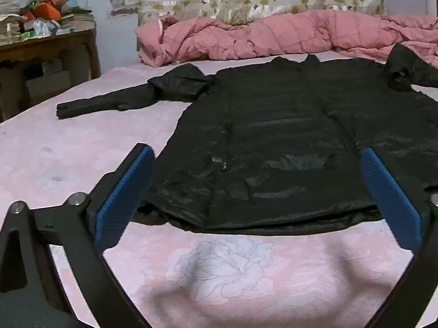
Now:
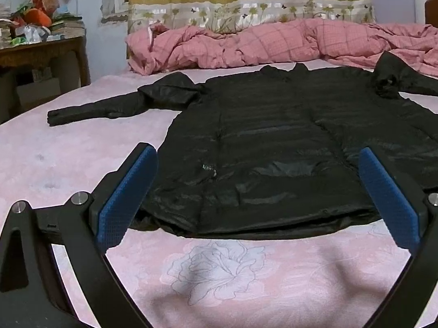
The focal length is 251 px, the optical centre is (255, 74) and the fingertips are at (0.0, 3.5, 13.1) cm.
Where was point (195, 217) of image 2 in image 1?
[204, 212]
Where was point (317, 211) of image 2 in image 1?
[328, 206]
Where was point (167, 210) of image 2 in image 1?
[175, 204]
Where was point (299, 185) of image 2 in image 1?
[311, 179]
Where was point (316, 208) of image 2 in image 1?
[328, 203]
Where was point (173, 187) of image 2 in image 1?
[181, 180]
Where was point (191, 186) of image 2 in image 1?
[200, 179]
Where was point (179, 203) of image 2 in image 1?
[188, 197]
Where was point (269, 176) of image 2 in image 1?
[280, 169]
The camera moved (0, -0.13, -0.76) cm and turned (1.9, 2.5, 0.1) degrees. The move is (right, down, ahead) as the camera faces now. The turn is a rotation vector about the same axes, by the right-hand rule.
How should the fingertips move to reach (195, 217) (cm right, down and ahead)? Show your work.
Same point in image 1: (204, 212)
Lens distortion: too large to triangulate
Estimated depth ≈ 21.9 cm
Right of the camera ≈ -6.0 cm
Down from the camera ≈ 14.5 cm
Offset = (right, down, depth) - fingertips = (-6.0, 14.5, 21.9) - (0.0, 3.5, 13.1) = (-6.0, 11.0, 8.8) cm
Between the fingers? no
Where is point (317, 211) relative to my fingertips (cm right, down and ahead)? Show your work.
Same point in image 1: (328, 206)
Lens distortion: too large to triangulate
Estimated depth ≈ 21.7 cm
Right of the camera ≈ 6.1 cm
Down from the camera ≈ 13.6 cm
Offset = (right, down, depth) - fingertips = (6.1, 13.6, 21.7) - (0.0, 3.5, 13.1) = (6.1, 10.1, 8.6) cm
Between the fingers? no
